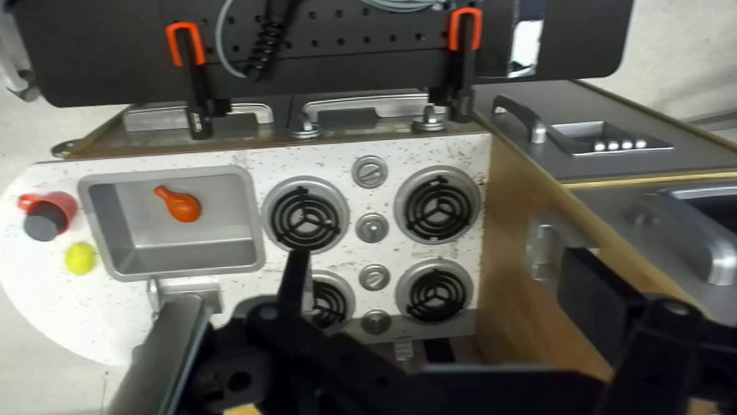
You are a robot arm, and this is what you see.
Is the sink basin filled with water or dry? dry
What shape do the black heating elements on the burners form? spiral coils
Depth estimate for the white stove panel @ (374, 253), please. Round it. 29 inches.
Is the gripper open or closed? open
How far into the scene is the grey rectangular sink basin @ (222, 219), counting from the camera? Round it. 30 inches.
